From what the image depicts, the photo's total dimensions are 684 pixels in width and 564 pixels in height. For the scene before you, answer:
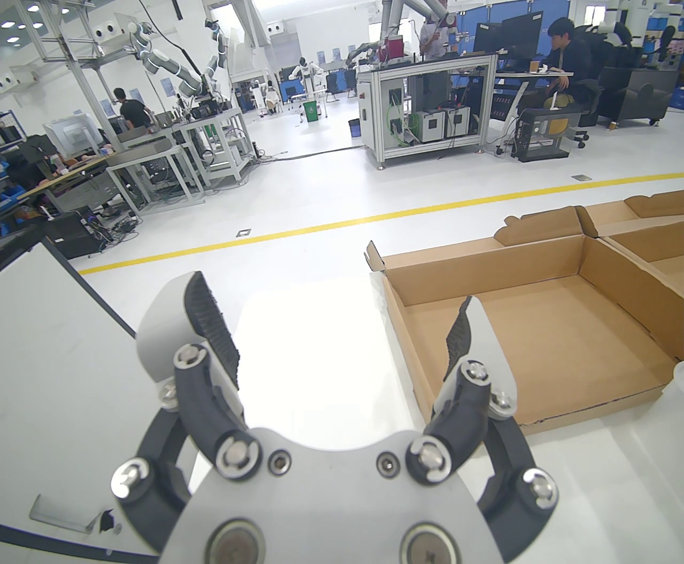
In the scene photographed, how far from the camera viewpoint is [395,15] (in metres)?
2.46

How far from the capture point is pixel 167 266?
209.3cm

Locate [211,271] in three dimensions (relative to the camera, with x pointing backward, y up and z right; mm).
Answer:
(-1920, 103, -921)

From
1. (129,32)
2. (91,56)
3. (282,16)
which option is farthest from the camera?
(282,16)

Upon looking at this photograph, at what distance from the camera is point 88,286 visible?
0.46 m

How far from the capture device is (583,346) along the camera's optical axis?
296 millimetres

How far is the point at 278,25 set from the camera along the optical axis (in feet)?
17.87

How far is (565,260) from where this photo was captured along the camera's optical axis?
376 mm

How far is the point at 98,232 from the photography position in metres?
2.63

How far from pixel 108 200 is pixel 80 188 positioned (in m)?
0.34

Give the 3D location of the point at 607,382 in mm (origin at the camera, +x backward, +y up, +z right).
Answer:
(-259, -108, 305)

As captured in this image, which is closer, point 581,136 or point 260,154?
point 581,136

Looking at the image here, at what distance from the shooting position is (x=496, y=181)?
223.1 centimetres

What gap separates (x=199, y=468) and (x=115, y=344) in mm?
372

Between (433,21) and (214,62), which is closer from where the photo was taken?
(433,21)

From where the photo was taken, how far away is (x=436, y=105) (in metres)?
2.95

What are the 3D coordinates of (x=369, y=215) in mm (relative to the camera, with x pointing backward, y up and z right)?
(-2148, 586, 305)

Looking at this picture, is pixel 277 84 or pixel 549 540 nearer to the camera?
pixel 549 540

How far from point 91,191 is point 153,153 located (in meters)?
0.95

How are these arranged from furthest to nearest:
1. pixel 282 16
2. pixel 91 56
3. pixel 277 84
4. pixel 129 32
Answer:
pixel 277 84 > pixel 282 16 > pixel 91 56 > pixel 129 32

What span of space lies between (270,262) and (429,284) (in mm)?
1610

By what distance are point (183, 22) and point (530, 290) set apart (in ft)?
20.45

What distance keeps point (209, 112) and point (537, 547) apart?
4364mm
